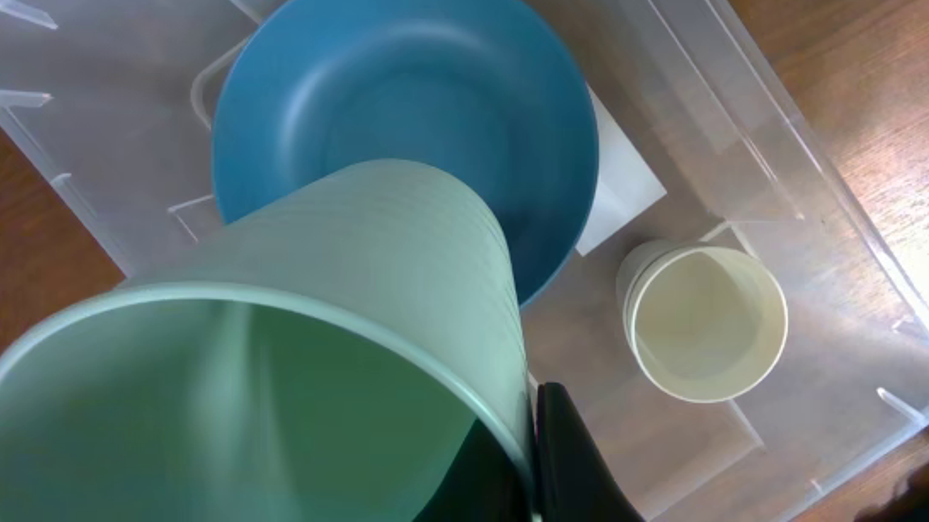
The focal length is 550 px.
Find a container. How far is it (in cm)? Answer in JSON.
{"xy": [126, 17], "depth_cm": 27.1}
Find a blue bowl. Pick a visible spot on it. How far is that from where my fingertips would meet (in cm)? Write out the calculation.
Where the fingertips would meet: at (528, 412), depth ≈ 9.5 cm
Blue bowl: at (405, 65), depth ≈ 33.3 cm
Ahead = object depth - fingertip depth = 33.3 - 9.5 = 23.8 cm
Right of the fingertips ≈ -7.6 cm
Down from the fingertips ≈ -12.5 cm
Distance = √(ahead² + right² + down²) = √(23.8² + (-7.6)² + (-12.5)²) = 27.9 cm
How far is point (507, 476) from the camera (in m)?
0.065
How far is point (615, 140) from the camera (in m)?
0.366
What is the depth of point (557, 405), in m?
0.082
